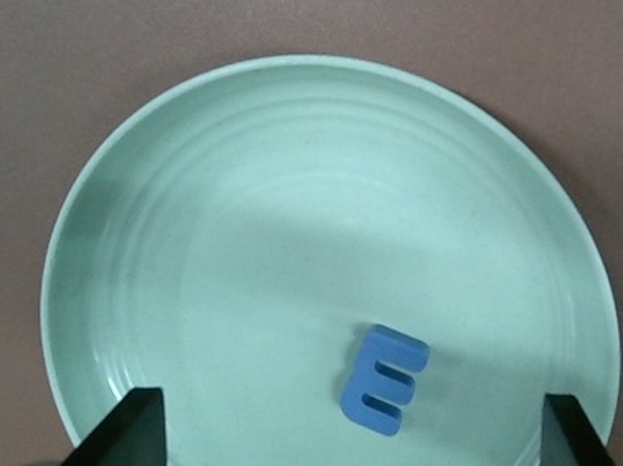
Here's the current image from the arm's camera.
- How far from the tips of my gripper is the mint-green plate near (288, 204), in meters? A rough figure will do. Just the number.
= 0.09
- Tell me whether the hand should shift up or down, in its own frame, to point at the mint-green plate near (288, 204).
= up
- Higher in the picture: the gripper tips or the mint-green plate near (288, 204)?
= the mint-green plate near (288, 204)
